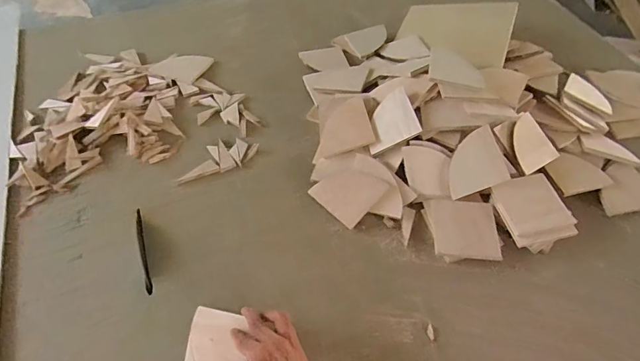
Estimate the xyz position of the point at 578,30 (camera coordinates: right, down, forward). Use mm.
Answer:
(629, -366, 1022)

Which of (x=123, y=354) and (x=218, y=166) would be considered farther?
(x=218, y=166)

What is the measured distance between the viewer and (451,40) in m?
0.889

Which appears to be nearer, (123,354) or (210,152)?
(123,354)

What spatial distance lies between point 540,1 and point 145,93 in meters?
0.993

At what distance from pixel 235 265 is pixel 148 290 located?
0.132m

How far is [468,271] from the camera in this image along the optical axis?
0.648m

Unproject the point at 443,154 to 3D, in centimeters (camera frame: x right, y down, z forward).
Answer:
(21.2, -4.4, 72.1)

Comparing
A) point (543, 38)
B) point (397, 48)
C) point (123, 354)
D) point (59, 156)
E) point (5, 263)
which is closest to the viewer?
point (123, 354)

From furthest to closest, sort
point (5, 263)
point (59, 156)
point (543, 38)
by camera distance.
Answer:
point (543, 38)
point (59, 156)
point (5, 263)

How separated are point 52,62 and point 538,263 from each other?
3.390 feet

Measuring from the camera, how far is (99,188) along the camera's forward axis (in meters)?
0.721

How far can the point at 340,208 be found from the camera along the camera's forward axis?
2.314ft

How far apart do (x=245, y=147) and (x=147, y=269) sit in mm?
273

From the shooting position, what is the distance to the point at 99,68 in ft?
2.888

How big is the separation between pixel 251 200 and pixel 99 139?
312mm

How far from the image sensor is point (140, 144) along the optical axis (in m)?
0.767

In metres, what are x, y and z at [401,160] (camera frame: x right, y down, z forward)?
(0.143, -0.035, 0.731)

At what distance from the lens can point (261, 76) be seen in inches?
36.20

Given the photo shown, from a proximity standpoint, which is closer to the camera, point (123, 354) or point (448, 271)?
point (123, 354)

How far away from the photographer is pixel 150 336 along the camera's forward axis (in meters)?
0.588

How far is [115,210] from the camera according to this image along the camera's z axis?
699mm

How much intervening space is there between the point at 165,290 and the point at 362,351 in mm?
301
